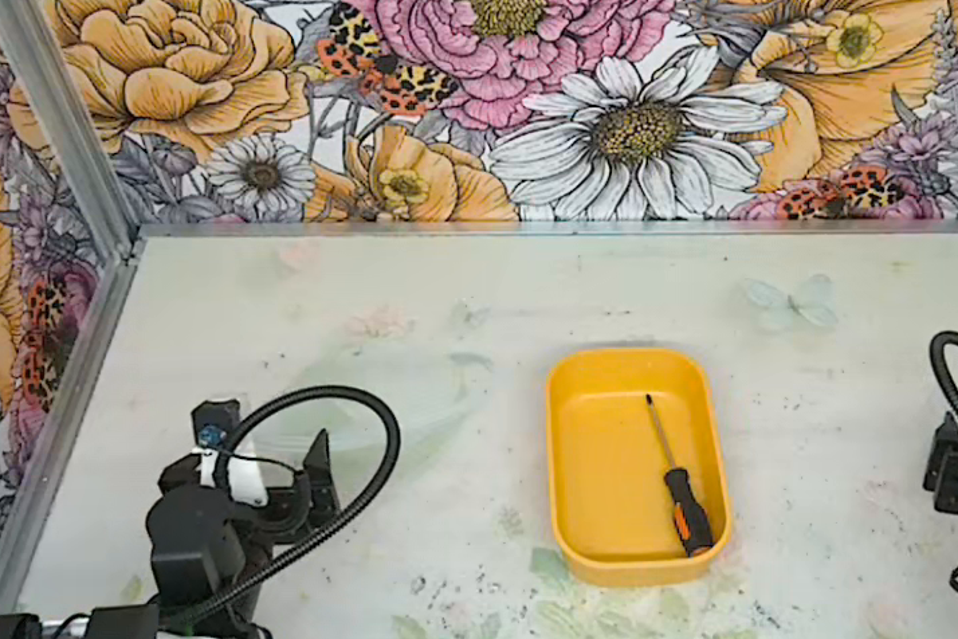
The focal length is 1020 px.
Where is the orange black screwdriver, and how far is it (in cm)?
(695, 537), 94.5 cm
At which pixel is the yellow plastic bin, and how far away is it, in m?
(611, 510), 0.984 m
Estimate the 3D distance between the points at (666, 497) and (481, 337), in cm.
28.9
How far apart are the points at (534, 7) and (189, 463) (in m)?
0.563
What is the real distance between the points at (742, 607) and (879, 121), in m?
0.579
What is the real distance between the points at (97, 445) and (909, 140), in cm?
95.6
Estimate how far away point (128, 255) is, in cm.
124.9
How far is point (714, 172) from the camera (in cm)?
122.3
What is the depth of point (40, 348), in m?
1.104
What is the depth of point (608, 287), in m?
1.194
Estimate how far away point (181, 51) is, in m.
1.089
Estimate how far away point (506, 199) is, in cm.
125.6
